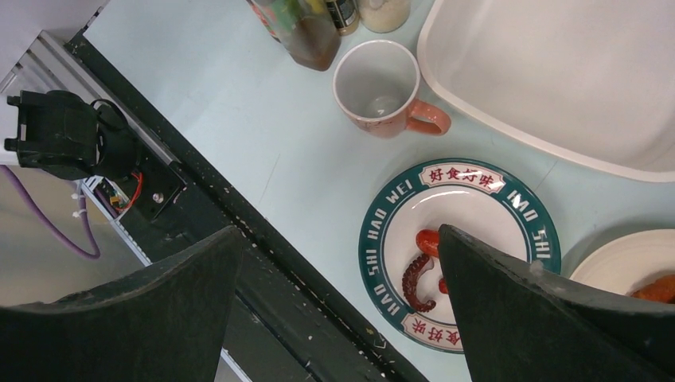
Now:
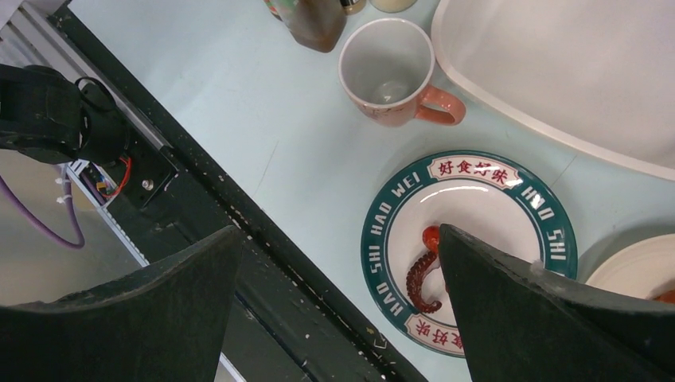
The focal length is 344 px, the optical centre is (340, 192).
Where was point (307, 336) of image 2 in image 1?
[310, 337]
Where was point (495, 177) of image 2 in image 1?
[482, 183]
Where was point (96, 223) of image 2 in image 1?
[110, 235]
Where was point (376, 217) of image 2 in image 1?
[372, 223]
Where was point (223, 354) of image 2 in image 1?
[228, 355]
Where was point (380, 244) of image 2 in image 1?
[377, 248]
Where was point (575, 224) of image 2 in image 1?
[558, 224]
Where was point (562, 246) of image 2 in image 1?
[546, 245]
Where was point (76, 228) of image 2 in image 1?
[91, 240]
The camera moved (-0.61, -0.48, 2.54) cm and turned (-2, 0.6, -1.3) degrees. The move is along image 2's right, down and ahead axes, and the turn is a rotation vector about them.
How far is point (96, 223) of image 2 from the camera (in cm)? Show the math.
Match in image 1: (110, 235)
Lens distortion: small
Corrected for the turn = (110, 235) rotated by (2, -0.6, 1.3) degrees = (105, 218)
Disparity in x = 105 - 96 = 9 px, too small to triangulate
Depth by eye ≈ 45.8 cm
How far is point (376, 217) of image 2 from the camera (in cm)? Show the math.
Match in image 1: (372, 223)
Lens distortion: small
Corrected for the turn = (372, 223) rotated by (2, -0.6, 1.3) degrees = (368, 212)
Disparity in x = 368 - 376 = -8 px, too small to triangulate
Depth by eye ≈ 35.8 cm
